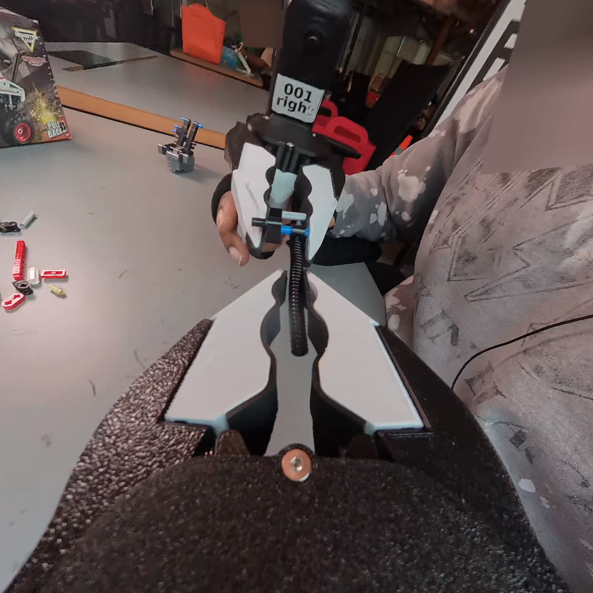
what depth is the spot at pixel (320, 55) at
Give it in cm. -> 19 cm.
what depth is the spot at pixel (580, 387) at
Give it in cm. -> 15 cm.
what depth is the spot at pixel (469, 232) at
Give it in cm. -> 24 cm.
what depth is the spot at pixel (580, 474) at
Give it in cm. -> 15 cm.
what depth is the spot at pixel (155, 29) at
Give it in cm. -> 264 cm.
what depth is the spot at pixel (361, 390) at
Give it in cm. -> 7 cm.
